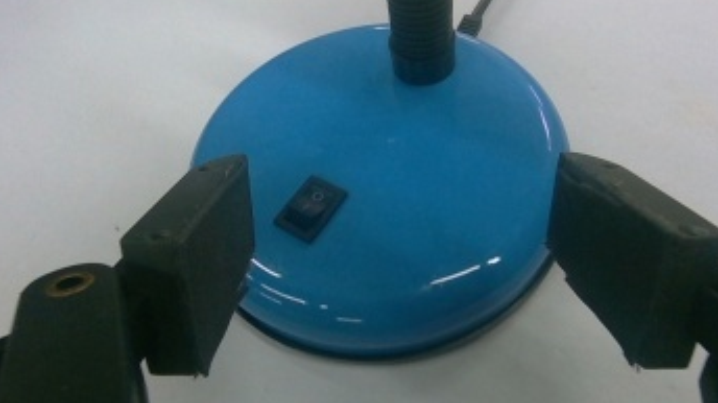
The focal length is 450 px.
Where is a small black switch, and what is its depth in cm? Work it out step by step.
Pixel: (303, 218)
Opposite edges: (292, 233), (329, 182)
Size in the image = √((329 − 292)² + (233 − 182)²) = 63 px
Actual size ≈ 2.1 cm
Distance = focal length × actual size ÷ size in the image = 450 × 2.1 ÷ 63 = 15.0 cm
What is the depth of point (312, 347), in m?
0.141
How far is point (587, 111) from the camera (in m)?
0.187
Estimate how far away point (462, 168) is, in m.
0.150
